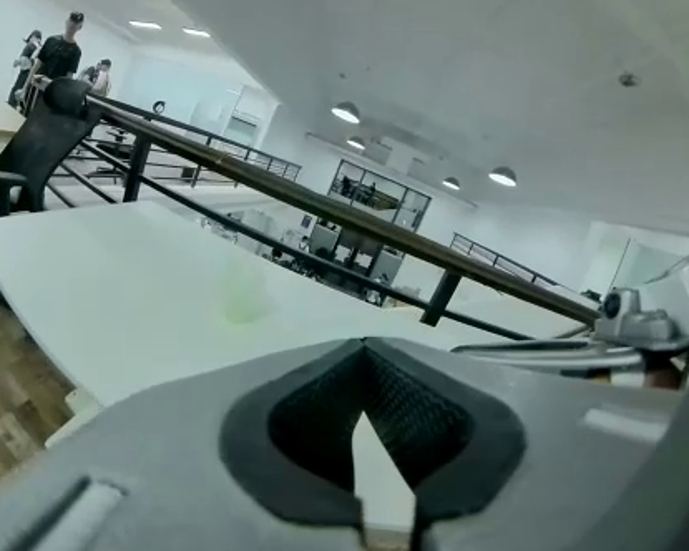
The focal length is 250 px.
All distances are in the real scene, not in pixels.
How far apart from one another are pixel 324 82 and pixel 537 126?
172.38 inches

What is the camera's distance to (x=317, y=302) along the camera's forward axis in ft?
2.286

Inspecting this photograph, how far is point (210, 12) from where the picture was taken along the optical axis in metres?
1.592

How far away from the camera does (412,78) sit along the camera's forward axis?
3378mm

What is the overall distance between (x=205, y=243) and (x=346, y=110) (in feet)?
12.577

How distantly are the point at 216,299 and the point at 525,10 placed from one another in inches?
148.33

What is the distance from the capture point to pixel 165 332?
0.375m

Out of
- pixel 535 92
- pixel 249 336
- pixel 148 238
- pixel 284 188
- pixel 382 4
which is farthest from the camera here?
pixel 535 92

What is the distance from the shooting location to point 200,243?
68.3 centimetres

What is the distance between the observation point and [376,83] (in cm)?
387.7

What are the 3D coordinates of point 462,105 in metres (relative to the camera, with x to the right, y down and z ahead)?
(2.153, -3.030, 3.567)

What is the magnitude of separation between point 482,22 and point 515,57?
2.297 ft

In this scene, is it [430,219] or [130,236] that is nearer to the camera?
[130,236]

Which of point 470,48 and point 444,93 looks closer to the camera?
point 470,48

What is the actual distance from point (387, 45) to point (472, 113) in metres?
2.046

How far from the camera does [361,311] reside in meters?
0.756

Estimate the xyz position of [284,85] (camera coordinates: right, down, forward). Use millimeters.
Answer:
(-1225, -3558, 3861)

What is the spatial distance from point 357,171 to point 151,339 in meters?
6.781

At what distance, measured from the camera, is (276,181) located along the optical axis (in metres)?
0.808

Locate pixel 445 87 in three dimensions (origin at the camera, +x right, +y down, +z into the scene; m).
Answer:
(1.725, -3.157, 3.275)

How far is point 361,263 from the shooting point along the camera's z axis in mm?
8500

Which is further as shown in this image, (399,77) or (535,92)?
(399,77)

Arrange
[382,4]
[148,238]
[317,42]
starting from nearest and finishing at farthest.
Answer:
[148,238] → [382,4] → [317,42]
